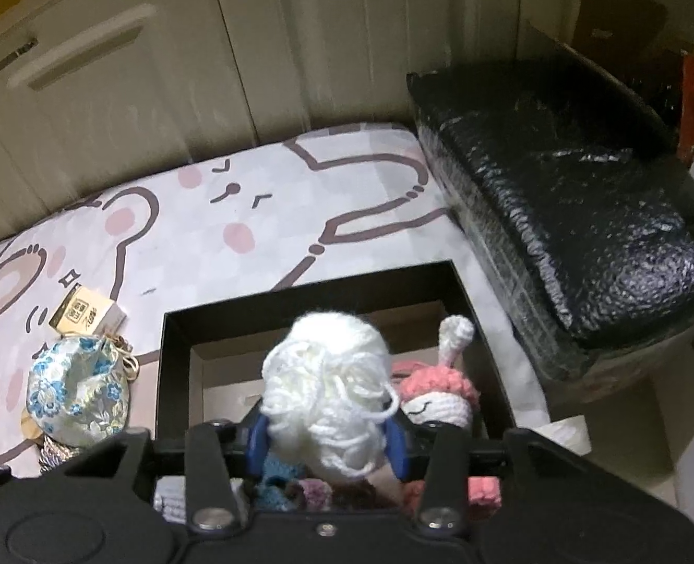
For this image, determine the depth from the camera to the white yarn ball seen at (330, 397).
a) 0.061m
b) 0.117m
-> b) 0.117m
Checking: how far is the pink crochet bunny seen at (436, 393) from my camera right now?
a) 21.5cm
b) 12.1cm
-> a) 21.5cm
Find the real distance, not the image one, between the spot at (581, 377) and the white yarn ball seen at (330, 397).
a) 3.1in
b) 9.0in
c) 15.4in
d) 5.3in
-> b) 9.0in
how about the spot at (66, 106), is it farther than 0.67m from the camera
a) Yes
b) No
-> b) No
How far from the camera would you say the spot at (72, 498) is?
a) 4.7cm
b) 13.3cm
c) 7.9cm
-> a) 4.7cm
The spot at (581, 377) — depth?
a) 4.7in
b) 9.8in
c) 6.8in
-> b) 9.8in
